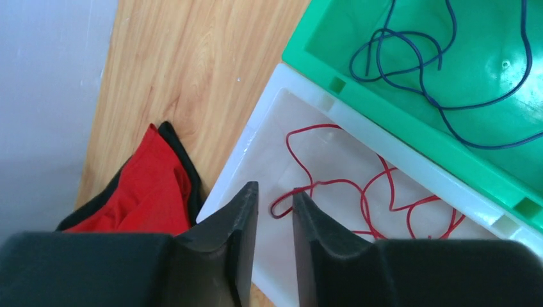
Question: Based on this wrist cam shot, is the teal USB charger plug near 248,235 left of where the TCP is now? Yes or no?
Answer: I don't see any teal USB charger plug in this image.

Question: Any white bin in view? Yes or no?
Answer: Yes.

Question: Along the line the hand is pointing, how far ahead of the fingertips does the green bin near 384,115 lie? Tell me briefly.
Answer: 1.2 cm forward.

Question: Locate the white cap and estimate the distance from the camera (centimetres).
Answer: No white cap in view, so I can't say.

